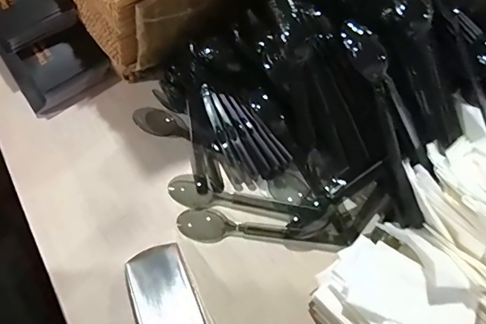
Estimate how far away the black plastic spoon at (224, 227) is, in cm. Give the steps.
Edges: (176, 224), (334, 236)
Real size across the line of sight ≈ 16.0 cm
Size in pixels = √((334 - 176)² + (236 - 224)²) = 158 px
Focal length ≈ 420 px
Distance from the camera = focal length · real size / size in pixels = 420 · 16.0 / 158 = 42.5 cm
